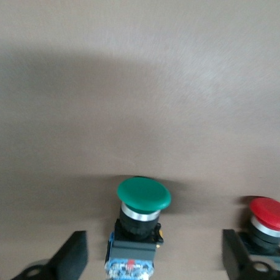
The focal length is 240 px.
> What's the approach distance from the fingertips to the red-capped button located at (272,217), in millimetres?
Close to 17 millimetres.
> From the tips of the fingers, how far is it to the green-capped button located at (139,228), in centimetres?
Approximately 1.1 centimetres.
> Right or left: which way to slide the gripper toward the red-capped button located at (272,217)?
Pretty sure it's right.
